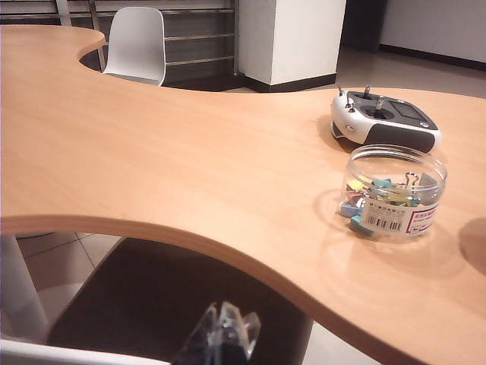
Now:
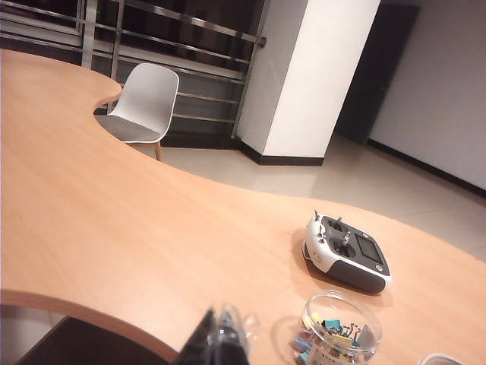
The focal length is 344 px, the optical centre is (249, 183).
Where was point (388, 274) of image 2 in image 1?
[436, 128]
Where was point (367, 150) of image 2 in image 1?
[381, 57]
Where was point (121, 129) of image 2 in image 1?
hidden
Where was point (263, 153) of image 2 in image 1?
[270, 82]
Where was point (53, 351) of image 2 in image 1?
[98, 291]
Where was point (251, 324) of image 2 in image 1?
[289, 204]
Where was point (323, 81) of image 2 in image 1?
out of view
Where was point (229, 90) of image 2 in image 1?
[221, 23]
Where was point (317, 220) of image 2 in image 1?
[341, 94]
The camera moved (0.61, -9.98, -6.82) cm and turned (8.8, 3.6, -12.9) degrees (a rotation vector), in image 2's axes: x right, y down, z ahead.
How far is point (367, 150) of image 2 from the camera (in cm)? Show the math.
Same point in image 1: (381, 57)
Lens distortion: small
Without the rotation = (381, 57) rotated by (-8.8, -3.6, 12.9) degrees = (370, 144)
Disparity in y = 144 - 150 = -6 px, too small to triangulate
Depth ~ 566.0 cm
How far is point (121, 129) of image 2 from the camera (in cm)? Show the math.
Same point in image 1: hidden, so can't triangulate
Depth ~ 197.6 cm
